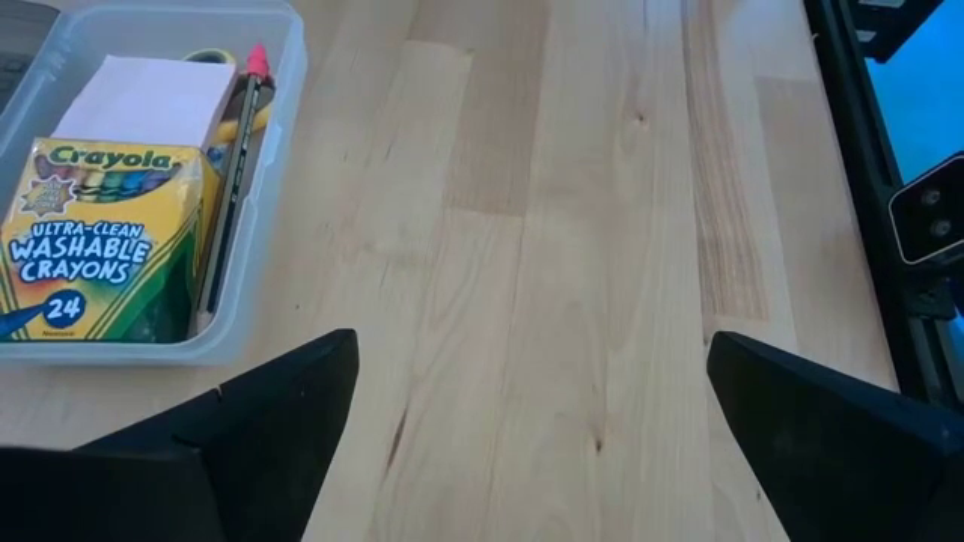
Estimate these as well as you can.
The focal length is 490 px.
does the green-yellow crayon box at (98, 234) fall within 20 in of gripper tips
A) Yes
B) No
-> A
